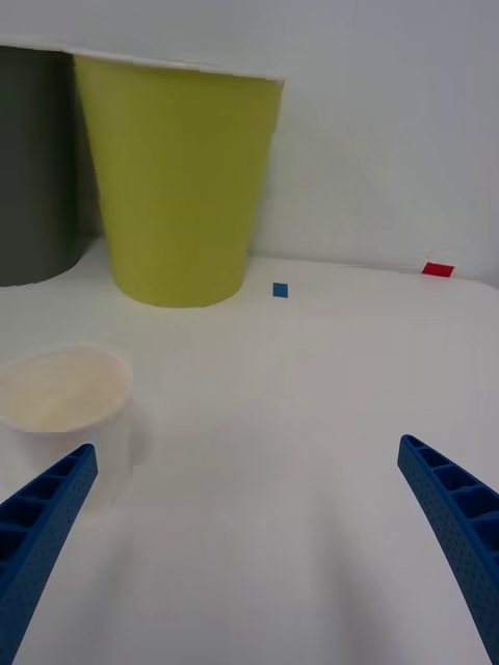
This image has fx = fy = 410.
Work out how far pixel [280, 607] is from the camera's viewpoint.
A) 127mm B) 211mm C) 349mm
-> B)
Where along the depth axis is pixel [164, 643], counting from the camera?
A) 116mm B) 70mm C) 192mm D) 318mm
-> C)
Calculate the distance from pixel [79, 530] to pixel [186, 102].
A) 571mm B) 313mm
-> B)
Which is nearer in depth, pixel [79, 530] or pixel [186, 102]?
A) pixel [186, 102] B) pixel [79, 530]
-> B)
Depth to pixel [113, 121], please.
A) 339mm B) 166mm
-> A)
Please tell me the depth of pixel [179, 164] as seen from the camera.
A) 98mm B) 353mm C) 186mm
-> B)
